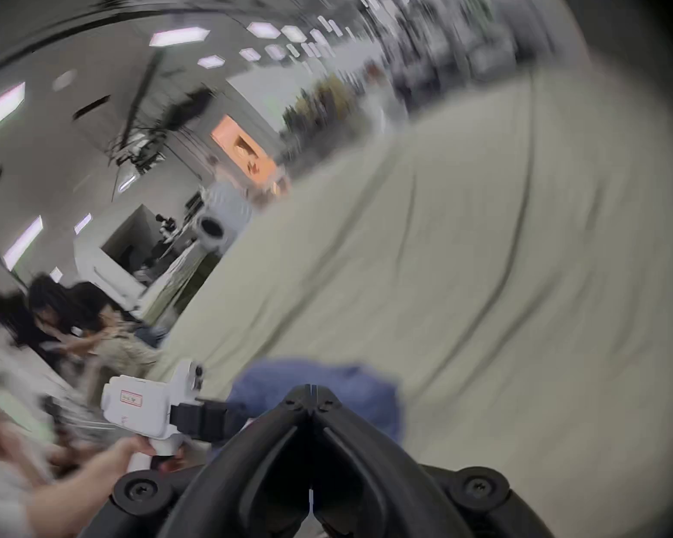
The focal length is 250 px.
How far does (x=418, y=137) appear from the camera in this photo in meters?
0.739

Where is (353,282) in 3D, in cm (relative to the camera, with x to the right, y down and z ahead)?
(3.0, 2.3, 43.1)

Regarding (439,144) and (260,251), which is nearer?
(439,144)

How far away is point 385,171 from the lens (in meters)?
0.703

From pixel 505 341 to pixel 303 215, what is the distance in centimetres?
78.8

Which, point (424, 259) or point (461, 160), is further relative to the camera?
point (461, 160)

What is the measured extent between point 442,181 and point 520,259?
279 millimetres

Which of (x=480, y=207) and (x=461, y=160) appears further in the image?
(x=461, y=160)

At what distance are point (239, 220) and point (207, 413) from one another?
3.001 m

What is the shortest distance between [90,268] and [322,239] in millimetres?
6717

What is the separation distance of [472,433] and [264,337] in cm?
40.7

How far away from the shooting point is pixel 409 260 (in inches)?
15.07

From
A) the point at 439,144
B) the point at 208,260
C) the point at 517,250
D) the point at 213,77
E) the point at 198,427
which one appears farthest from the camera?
the point at 213,77

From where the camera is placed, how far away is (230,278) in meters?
0.950

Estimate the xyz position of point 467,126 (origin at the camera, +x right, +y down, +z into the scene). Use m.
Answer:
(0.387, -0.412, 0.579)

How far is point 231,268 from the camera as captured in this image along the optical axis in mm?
1079

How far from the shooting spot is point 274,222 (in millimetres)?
1123

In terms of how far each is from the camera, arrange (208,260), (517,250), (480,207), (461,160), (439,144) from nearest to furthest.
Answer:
(517,250)
(480,207)
(461,160)
(439,144)
(208,260)

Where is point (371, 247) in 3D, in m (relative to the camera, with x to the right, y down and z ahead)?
(0.068, -0.042, 0.470)

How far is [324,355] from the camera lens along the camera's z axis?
1.131 ft

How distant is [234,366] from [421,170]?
625 mm

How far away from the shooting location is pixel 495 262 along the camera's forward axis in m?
0.278

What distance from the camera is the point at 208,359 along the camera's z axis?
542 millimetres
